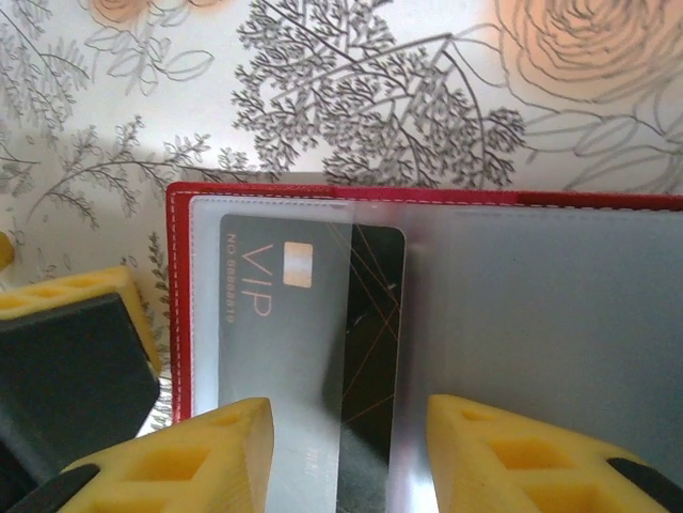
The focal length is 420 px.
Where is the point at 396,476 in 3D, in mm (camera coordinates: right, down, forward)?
(13, 54, 101)

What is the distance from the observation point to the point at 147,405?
122 mm

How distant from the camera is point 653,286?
7.6 centimetres

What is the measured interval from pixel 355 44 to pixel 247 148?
0.042 meters

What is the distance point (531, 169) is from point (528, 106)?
0.013m

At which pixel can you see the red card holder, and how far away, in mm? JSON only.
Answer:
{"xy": [427, 199], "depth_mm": 92}

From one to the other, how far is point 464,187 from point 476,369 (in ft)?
0.132

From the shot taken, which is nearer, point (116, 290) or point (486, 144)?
point (486, 144)

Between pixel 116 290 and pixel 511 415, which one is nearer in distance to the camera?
pixel 511 415

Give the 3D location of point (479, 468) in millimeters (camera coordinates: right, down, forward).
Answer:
(20, 32, 62)

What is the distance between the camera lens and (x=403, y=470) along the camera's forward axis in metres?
0.101

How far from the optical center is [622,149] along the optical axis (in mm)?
79

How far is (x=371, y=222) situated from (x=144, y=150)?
0.300 ft

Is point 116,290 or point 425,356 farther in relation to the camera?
point 116,290

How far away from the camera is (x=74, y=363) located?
0.099 metres

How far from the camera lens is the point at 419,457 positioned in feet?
0.323

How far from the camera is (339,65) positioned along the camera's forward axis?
10.5 cm

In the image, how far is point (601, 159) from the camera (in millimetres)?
81
